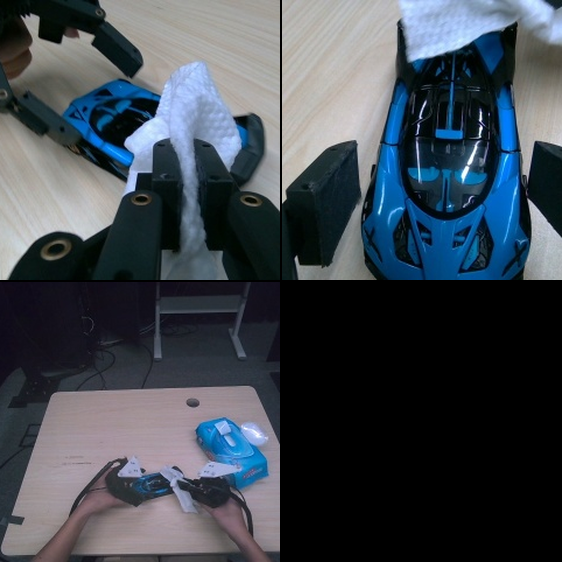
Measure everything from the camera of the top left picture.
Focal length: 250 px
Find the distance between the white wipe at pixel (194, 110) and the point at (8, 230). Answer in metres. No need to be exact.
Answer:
0.14 metres
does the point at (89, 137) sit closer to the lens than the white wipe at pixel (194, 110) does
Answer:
Nope
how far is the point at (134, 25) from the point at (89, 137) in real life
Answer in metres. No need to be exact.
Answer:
0.21 metres
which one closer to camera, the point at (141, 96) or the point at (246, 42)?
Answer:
The point at (141, 96)
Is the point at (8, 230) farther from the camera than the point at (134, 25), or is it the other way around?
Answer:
The point at (134, 25)
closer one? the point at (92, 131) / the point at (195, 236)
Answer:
The point at (195, 236)
